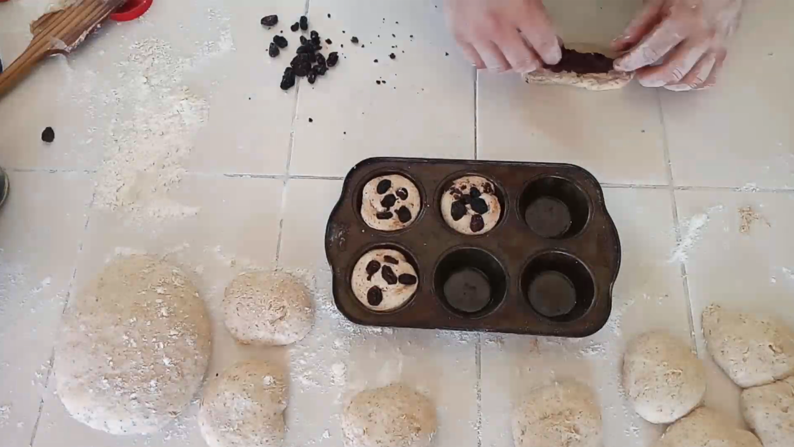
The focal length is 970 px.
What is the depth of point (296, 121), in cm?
100.1
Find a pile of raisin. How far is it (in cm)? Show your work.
Pixel: (303, 54)
Opposite edges: (268, 16), (321, 75)
Apparent span = sqrt((321 - 268)^2 + (75 - 16)^2) = 79 px
Physical span ≈ 8.4 cm
Distance from the camera = focal length * physical span / apparent span = 970 * 8.4 / 79 = 103.1 cm
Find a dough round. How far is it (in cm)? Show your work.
Pixel: (132, 348)
Opposite edges: (100, 428), (165, 264)
Apparent span = sqrt((165 - 100)^2 + (428 - 264)^2) = 176 px
Physical span ≈ 16.2 cm
Distance from the camera = focal length * physical span / apparent span = 970 * 16.2 / 176 = 89.3 cm
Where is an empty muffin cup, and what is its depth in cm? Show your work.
Pixel: (558, 286)
Opposite edges: (526, 265), (589, 307)
Apparent span = sqrt((589 - 526)^2 + (307 - 265)^2) = 76 px
Physical span ≈ 6.9 cm
Distance from the camera = focal length * physical span / apparent span = 970 * 6.9 / 76 = 88.1 cm
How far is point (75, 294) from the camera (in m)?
0.932
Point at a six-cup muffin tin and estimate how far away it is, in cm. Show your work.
Pixel: (495, 264)
Opposite edges: (325, 240), (619, 260)
Apparent span = sqrt((619 - 325)^2 + (260 - 240)^2) = 295 px
Physical span ≈ 26.6 cm
Distance from the camera = focal length * physical span / apparent span = 970 * 26.6 / 295 = 87.5 cm
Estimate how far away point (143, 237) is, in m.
0.954
